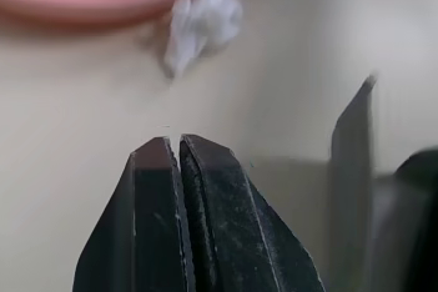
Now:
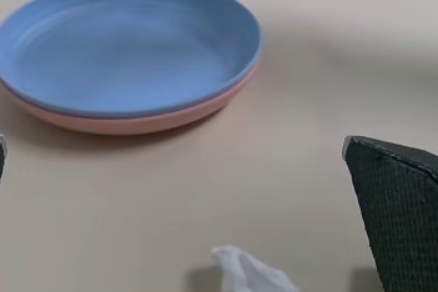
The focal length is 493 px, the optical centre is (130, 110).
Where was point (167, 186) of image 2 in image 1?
[132, 81]
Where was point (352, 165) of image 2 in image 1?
on the gripper
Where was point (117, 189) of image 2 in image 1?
[73, 85]
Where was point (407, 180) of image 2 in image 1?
on the gripper
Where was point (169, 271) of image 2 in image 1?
hidden
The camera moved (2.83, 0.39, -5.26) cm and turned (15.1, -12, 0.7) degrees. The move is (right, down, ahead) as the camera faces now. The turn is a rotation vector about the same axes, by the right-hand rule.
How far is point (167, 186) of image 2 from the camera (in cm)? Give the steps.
Match in image 1: (132, 81)
Lens distortion: small
Without the rotation = (132, 81) rotated by (-15.1, 12, -0.7) degrees = (239, 213)
Shift in x = 239 - 167 = 72 px
Pixels from centre = 239 - 130 = 109 px
Depth = (focal length × move right - pixels from centre × move ahead) / shift = (493 × 2.83 - 109 × (-5.26)) / 72 = (1395.19 - (-573.34)) / 72 = 1968.53 / 72 = 27.3 cm
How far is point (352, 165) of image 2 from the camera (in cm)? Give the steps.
Match in image 1: it moves with the camera, so can't triangulate
Depth by eye ≈ 10.0 cm
